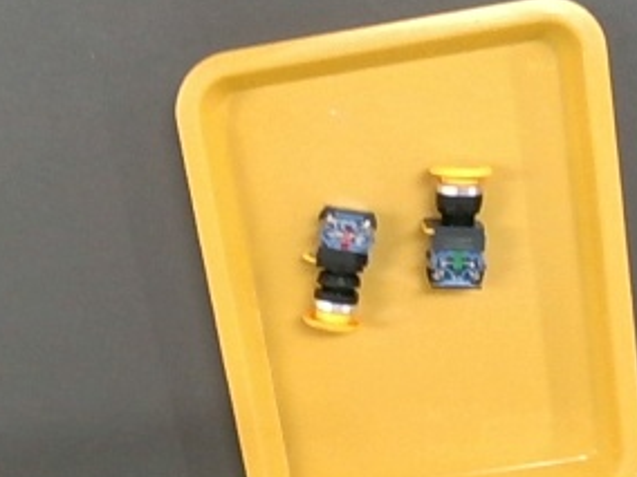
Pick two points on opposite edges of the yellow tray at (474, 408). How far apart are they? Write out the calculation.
Real span ≈ 26.4 cm
Edges: (217, 312), (624, 243)
Apparent span = √((624 − 217)² + (312 − 243)²) = 413 px
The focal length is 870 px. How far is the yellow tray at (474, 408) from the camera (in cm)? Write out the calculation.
Distance from the camera = focal length × real span / apparent span = 870 × 26.4 / 413 = 55.6 cm
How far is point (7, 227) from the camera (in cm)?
59.3
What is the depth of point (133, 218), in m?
0.59
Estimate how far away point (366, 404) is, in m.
0.60
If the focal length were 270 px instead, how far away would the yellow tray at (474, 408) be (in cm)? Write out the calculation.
Distance from the camera = focal length × real span / apparent span = 270 × 26.4 / 413 = 17.3 cm
